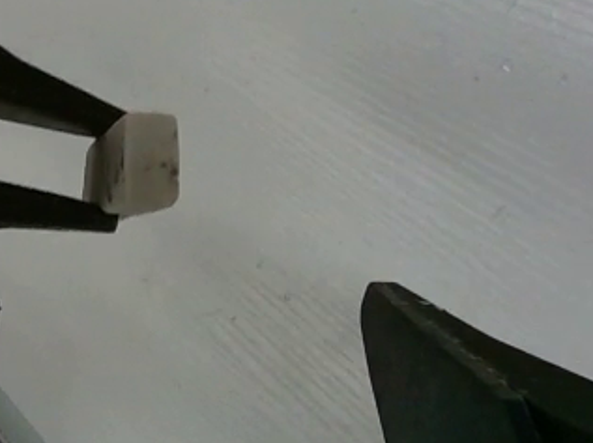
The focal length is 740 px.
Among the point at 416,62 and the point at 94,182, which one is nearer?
the point at 94,182

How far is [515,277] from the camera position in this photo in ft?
0.85

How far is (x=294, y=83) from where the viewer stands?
11.55 inches

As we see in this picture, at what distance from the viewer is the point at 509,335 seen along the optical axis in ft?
0.85

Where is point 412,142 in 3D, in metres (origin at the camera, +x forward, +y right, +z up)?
(0.273, 0.041, 0.028)

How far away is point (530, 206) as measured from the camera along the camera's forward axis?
256mm

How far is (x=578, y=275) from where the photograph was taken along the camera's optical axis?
24.9 centimetres

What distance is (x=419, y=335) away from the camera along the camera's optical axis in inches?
4.57

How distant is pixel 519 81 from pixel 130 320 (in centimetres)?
19.0

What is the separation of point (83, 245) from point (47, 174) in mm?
43

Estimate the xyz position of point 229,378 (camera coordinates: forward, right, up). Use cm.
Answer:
(30.8, -2.8, -6.5)

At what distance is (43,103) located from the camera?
156mm

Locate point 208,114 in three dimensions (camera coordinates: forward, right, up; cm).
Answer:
(31.1, -3.7, 4.5)

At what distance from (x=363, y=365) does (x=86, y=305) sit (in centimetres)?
13.9

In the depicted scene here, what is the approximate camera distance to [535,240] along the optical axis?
25.5cm

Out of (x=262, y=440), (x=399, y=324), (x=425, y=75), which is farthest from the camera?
(x=262, y=440)

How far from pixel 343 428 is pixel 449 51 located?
14.3 centimetres

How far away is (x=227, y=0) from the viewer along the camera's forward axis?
30.6 centimetres

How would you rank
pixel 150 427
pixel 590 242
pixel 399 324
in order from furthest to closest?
pixel 150 427
pixel 590 242
pixel 399 324

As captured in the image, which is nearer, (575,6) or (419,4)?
(575,6)

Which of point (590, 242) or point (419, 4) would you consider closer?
point (590, 242)

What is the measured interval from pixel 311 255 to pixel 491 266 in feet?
0.22

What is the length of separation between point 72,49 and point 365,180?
0.539ft
